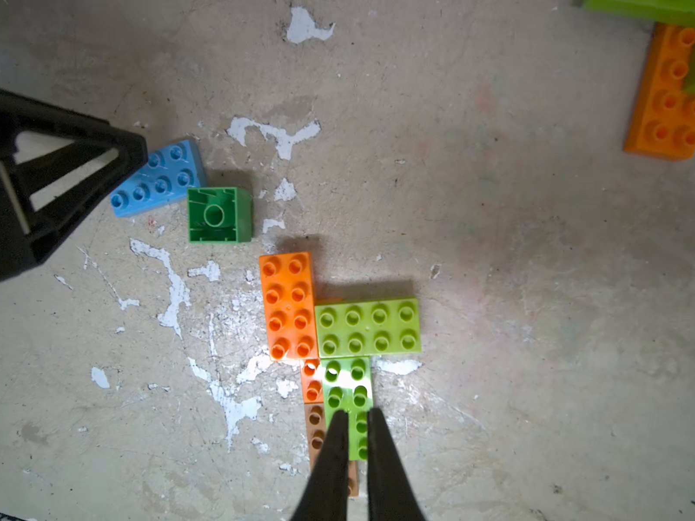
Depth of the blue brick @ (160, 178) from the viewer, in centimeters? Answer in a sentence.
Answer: The distance between the lens and the blue brick @ (160, 178) is 18.9 cm.
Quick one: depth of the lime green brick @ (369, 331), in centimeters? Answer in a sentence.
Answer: The range from the camera to the lime green brick @ (369, 331) is 18.0 cm.
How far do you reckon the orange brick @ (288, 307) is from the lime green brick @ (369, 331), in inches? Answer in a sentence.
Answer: The orange brick @ (288, 307) and the lime green brick @ (369, 331) sit about 2.1 in from each other.
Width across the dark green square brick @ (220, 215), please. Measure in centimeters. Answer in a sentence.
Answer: To grasp the dark green square brick @ (220, 215), the gripper must open about 3.7 cm.
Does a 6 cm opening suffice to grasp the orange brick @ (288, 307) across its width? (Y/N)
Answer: Y.
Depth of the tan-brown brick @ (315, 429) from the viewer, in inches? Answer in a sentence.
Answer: From the lens, the tan-brown brick @ (315, 429) is about 7.8 in away.
